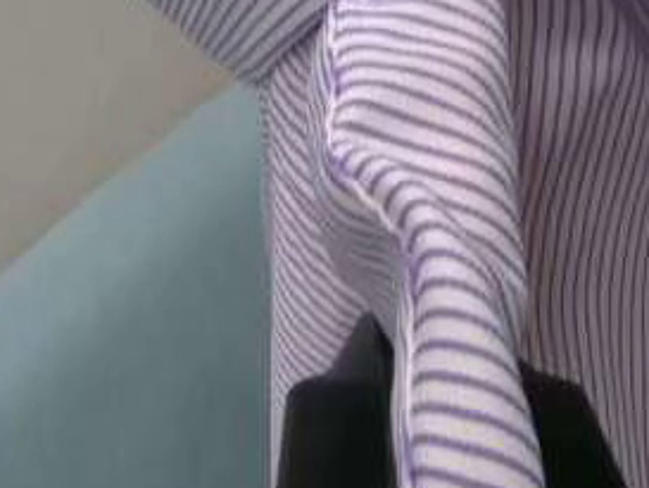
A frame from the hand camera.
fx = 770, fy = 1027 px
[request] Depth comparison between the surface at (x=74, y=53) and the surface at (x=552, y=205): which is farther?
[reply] The surface at (x=74, y=53).
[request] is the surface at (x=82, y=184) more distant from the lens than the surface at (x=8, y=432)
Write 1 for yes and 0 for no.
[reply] 1
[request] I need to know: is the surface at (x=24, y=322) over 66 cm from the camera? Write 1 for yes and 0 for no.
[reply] 0
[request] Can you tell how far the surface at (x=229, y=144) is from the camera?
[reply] 66.7 cm.
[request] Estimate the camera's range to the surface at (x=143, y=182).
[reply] 61.8 cm.
